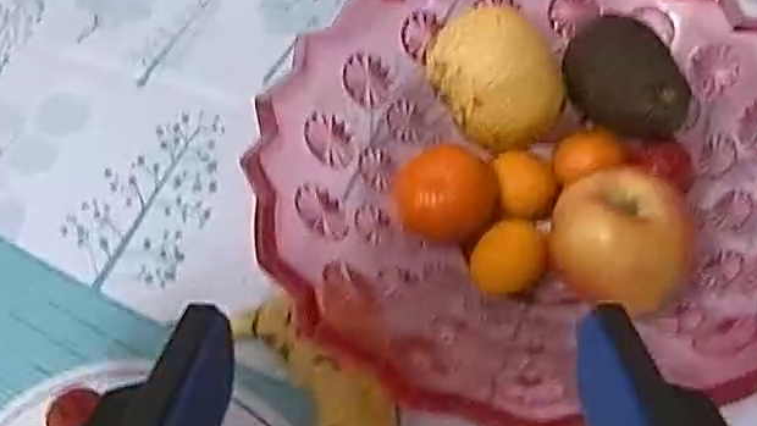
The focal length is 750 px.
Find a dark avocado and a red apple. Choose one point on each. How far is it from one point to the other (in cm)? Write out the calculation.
Dark avocado: pixel (620, 75), depth ≈ 33.9 cm
Red apple: pixel (620, 230), depth ≈ 28.9 cm
Gap in the image plane ≈ 6.7 cm
Depth gap = 33.9 − 28.9 = 5.0 cm
Distance = √(gap in the image plane² + depth gap²) = √(6.7² + 5.0²) = 8.4 cm
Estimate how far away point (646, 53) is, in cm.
34.1
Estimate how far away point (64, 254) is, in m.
0.38
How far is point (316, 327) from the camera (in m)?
0.26
